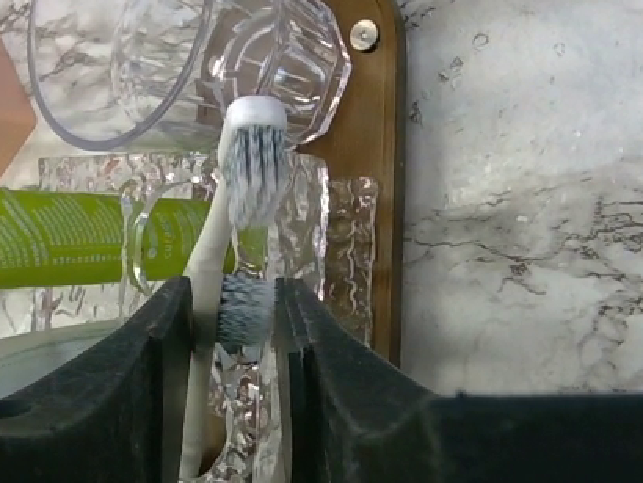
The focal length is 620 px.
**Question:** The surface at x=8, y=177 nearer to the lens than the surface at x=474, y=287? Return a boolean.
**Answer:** false

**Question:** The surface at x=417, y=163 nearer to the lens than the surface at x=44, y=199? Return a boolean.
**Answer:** false

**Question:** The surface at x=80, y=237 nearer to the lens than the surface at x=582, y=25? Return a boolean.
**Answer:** true

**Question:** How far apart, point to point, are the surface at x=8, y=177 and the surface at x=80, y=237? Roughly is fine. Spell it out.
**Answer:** twenty-seven centimetres

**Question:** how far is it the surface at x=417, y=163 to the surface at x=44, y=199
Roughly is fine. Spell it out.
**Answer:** fourteen centimetres

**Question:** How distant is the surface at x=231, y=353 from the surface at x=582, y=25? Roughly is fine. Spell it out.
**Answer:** sixteen centimetres

